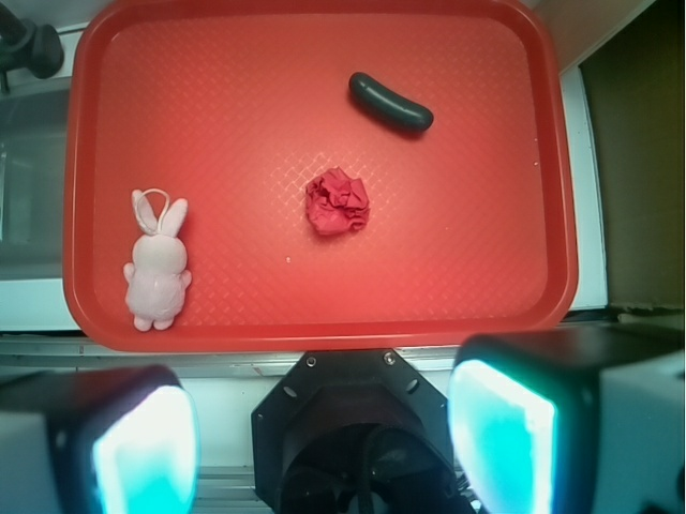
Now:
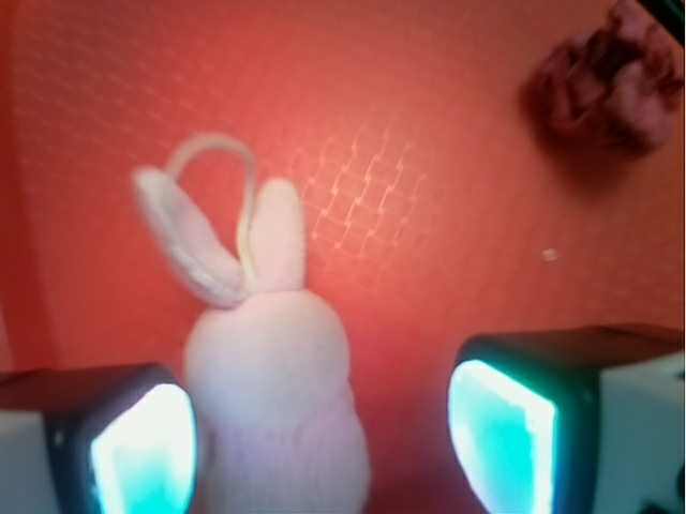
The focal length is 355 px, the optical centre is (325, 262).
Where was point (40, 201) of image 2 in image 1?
[99, 169]
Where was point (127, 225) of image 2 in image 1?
[131, 191]
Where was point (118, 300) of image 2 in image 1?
[118, 219]
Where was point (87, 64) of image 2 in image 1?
[134, 114]
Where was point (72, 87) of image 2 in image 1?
[125, 122]
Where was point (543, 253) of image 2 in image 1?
[286, 258]
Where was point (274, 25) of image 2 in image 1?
[217, 125]
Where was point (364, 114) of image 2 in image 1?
[238, 178]
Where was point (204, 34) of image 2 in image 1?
[187, 119]
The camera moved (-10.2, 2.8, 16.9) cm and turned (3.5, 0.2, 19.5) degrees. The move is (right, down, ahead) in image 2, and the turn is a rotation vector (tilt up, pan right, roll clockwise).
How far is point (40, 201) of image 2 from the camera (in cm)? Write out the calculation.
Match in image 1: (99, 169)
Lens distortion: too large to triangulate
Estimated depth ≈ 11.7 cm
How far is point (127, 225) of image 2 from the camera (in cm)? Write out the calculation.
Match in image 1: (131, 191)
Lens distortion: small
With the camera's turn undone = (131, 191) rotated by (-3.5, -0.2, -19.5) degrees = (121, 281)
Shift in y = 281 - 225 = 56 px
Pixels from centre = 281 - 262 = 19 px
Depth = (focal length * move down - pixels from centre * move ahead) / shift = (355 * 2.8 - 19 * 16.9) / 56 = (994 - 321.1) / 56 = 672.9 / 56 = 12.0 cm
